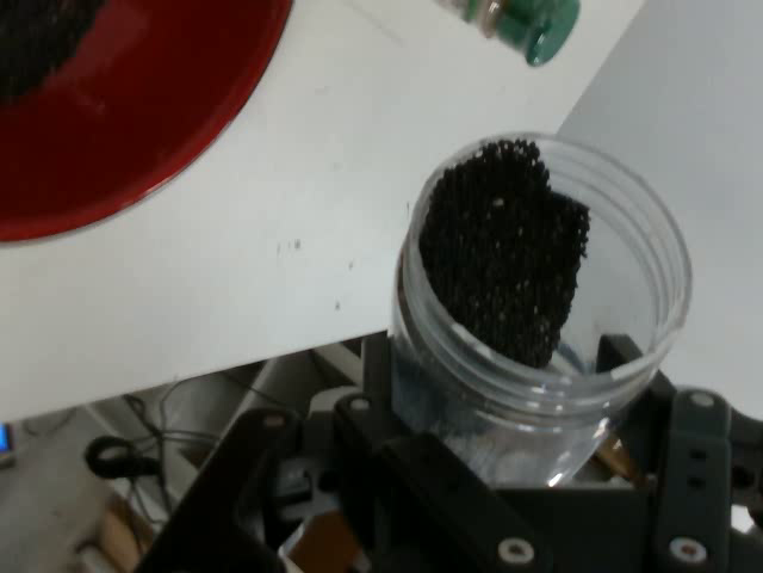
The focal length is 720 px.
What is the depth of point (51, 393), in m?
0.378
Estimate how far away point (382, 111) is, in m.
0.471
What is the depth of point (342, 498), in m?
0.143
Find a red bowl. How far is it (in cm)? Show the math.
Location: (160, 74)
Endpoints: (78, 51), (188, 164)
Span in the image = sqrt((188 - 78)**2 + (164 - 51)**2) = 158 px
True span ~ 5.4 cm
Depth = focal length * true span / span in the image = 720 * 5.4 / 158 = 24.6 cm
